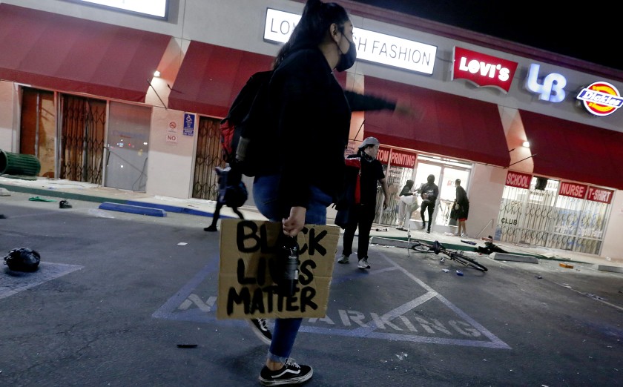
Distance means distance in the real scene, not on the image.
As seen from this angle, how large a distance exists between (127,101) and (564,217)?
648 inches

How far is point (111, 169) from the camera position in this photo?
33.8 ft

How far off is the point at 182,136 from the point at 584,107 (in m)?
14.7

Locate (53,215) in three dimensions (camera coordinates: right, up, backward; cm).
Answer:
(-485, -41, -580)

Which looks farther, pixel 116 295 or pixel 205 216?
pixel 205 216

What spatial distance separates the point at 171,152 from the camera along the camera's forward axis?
1007 cm

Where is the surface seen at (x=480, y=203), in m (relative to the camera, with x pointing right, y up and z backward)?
(6.16, -0.37, -11.28)

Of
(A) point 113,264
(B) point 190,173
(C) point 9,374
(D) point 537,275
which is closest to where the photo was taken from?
(C) point 9,374

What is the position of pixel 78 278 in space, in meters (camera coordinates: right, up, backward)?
(-2.37, -0.87, -3.15)

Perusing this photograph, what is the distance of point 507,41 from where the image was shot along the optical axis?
11.1 metres

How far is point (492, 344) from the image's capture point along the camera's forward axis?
3.03 m

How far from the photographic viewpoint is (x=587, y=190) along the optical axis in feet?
39.7

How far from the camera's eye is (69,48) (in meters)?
8.90

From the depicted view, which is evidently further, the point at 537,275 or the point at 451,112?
the point at 451,112

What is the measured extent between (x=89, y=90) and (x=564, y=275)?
13.2 m

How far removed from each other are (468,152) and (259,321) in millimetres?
9338

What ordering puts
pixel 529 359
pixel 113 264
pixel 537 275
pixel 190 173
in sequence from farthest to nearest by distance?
pixel 190 173, pixel 537 275, pixel 113 264, pixel 529 359

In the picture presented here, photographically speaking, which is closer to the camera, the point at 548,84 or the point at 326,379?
the point at 326,379

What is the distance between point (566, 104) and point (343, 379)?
1444 cm

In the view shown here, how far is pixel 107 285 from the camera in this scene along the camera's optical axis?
310 centimetres

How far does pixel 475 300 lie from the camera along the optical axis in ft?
14.4

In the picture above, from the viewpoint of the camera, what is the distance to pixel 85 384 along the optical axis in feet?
5.65

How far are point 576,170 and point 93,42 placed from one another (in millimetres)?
15765
